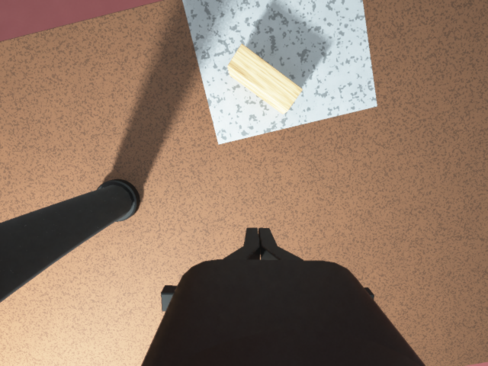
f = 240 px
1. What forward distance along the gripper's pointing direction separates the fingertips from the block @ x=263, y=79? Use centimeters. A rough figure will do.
29 cm along the approach axis.
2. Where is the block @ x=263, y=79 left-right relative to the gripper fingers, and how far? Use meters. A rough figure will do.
It comes to 0.02 m right.
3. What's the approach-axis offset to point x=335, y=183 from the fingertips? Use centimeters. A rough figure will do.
About 35 cm.
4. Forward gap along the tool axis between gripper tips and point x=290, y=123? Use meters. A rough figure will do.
Approximately 0.35 m.
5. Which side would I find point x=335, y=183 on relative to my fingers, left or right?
Right, that's it.
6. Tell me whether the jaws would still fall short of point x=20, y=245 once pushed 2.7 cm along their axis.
yes
